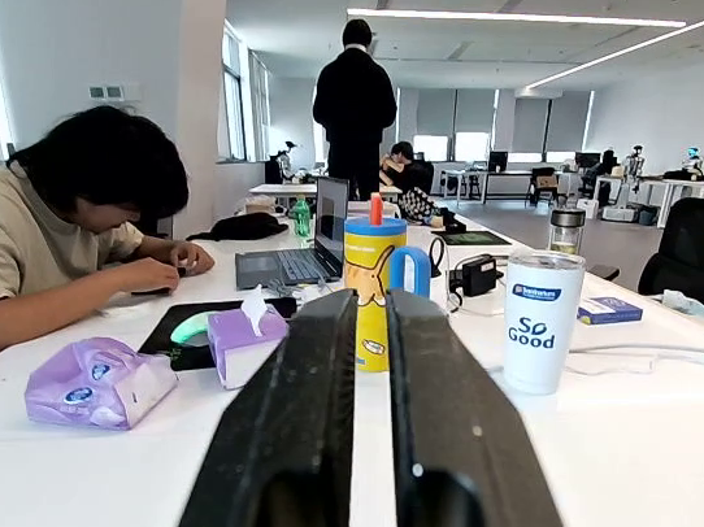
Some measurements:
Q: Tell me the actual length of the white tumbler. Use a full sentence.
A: At full length, the white tumbler measures close to 18.1 cm.
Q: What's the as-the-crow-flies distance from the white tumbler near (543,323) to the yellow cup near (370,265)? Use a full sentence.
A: From the white tumbler to the yellow cup it is 21.8 cm.
